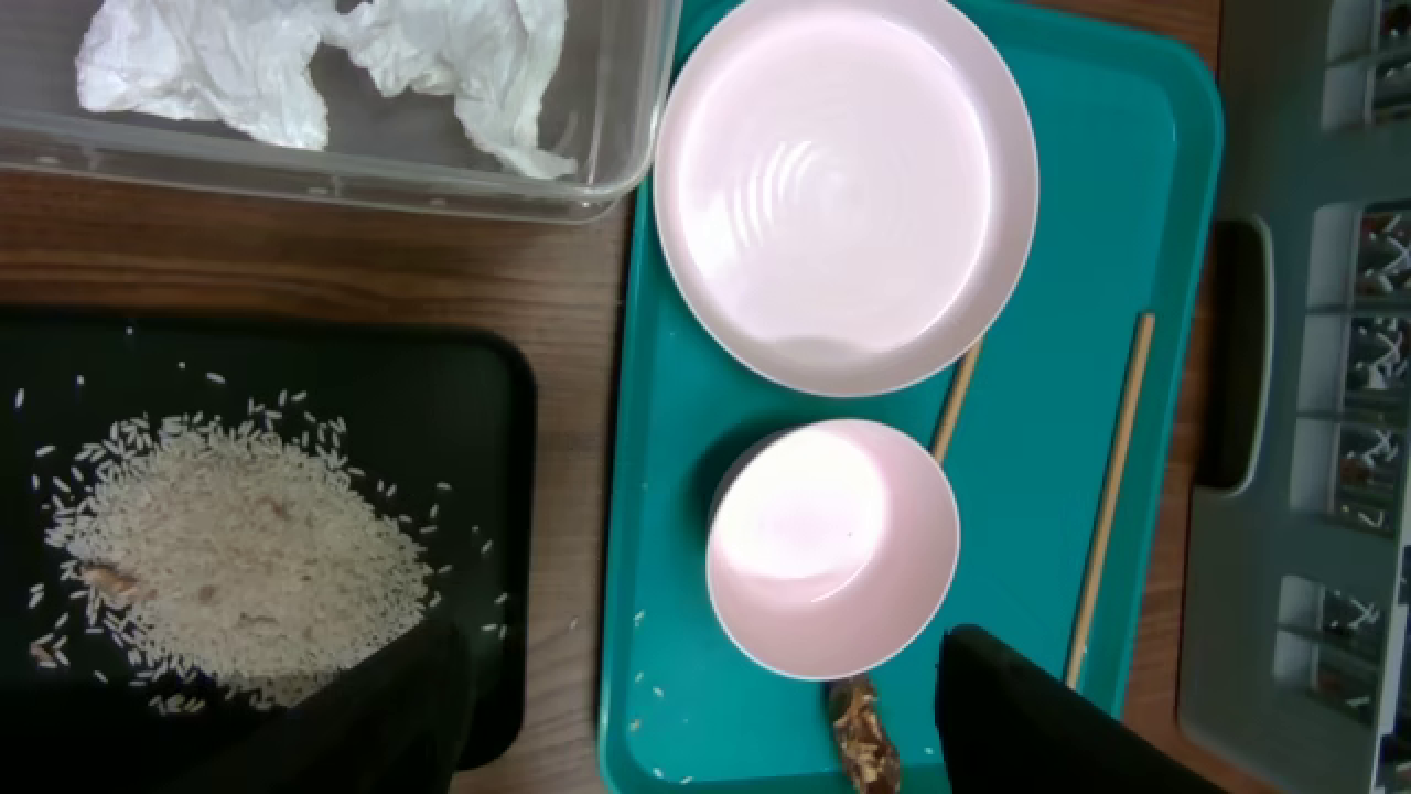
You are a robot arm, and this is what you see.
The breadth of the bowl at (834,521) is about twelve centimetres.
Out of the black tray and the bowl at (834,521), closest to the camera is the black tray.
